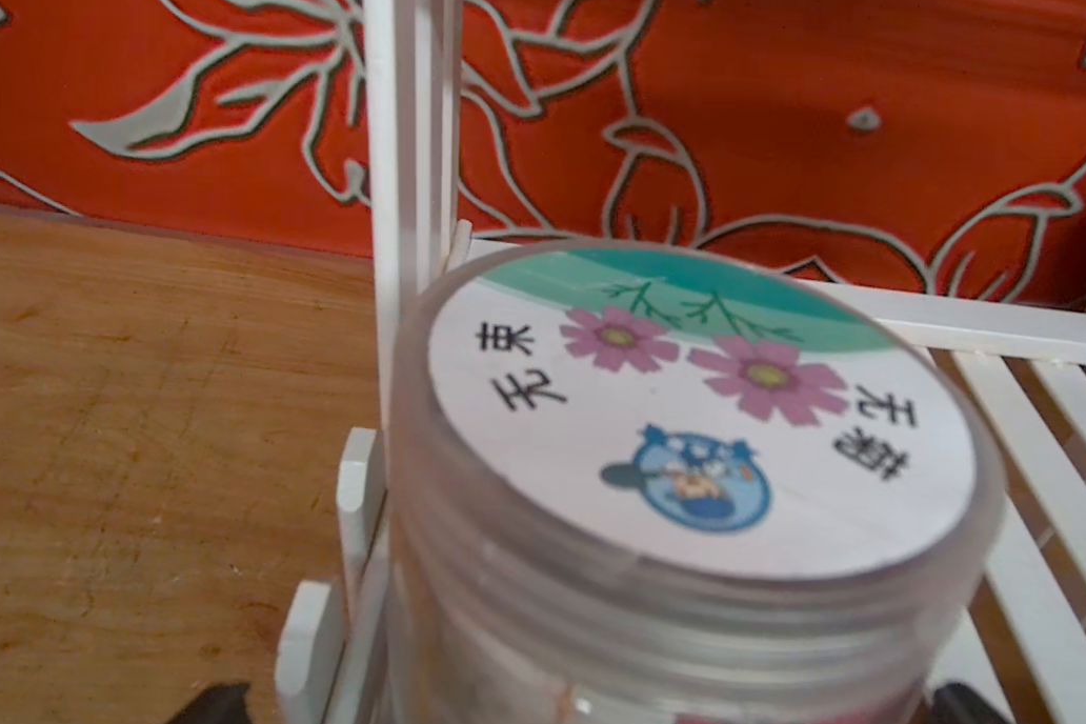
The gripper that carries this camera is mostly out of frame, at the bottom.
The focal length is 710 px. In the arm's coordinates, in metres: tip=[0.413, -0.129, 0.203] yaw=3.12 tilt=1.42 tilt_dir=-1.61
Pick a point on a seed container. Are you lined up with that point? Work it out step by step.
Seed container: at (694, 415)
Going straight down, the gripper lands at: (579, 716)
Offset right in the picture: about 0.012 m
Offset up in the picture: about 0.022 m
Picture right, in the arm's axes = (cos(yaw), sin(yaw)) = (cos(3.12), sin(3.12)) = (-1.000, 0.022)
Picture up, in the arm's axes = (-sin(yaw), cos(yaw)) = (-0.022, -1.000)
Move = offset right * picture right + offset up * picture up = 0.012 * (-1.000, 0.022) + 0.022 * (-0.022, -1.000) = (-0.012, -0.022) m
Goal = tip + move = (0.413, -0.129) + (-0.012, -0.022) = (0.401, -0.151) m
Distance to move = sqrt((-0.012)^2 + (-0.022)^2) = 0.025 m
Lined up (within 0.02 m)? 0.025 >= 0.02, so no
